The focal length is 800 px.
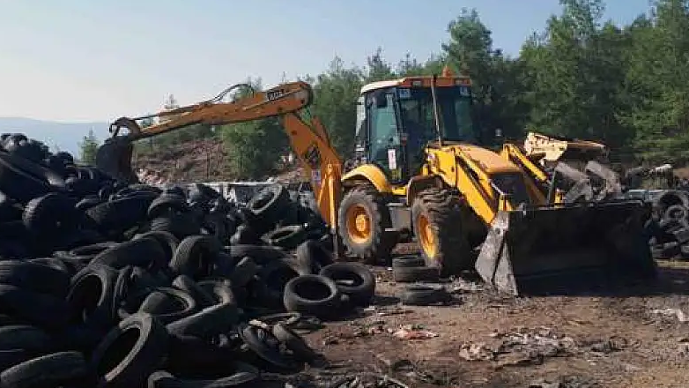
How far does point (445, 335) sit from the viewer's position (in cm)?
859

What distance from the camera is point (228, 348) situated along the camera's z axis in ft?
23.8

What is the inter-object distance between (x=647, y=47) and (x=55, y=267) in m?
32.9

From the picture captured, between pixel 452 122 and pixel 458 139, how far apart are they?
0.32 meters

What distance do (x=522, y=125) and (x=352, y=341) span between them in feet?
97.6

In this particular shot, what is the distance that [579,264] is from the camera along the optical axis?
35.4 ft

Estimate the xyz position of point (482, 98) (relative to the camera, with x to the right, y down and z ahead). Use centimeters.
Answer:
(262, -181, 1518)

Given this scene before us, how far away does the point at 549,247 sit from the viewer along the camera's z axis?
10573 mm

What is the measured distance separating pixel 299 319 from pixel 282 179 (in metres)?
33.3

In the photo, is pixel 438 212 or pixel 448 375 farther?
pixel 438 212

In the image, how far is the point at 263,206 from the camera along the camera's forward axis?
594 inches

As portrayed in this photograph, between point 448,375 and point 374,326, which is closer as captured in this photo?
point 448,375

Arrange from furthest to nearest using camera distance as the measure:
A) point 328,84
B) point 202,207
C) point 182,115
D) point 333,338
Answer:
1. point 328,84
2. point 182,115
3. point 202,207
4. point 333,338

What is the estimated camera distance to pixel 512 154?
12.1 m

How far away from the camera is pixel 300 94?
16.1 meters

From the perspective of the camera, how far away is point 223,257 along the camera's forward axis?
394 inches

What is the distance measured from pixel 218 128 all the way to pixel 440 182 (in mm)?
39821

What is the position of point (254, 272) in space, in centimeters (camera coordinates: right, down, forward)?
(-115, 101, 1012)

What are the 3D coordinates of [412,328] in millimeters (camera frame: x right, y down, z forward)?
(770, 1516, 8966)

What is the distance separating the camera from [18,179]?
454 inches

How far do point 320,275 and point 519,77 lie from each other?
29.6 meters

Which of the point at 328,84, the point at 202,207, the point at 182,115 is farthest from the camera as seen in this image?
the point at 328,84

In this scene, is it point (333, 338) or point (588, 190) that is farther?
point (588, 190)
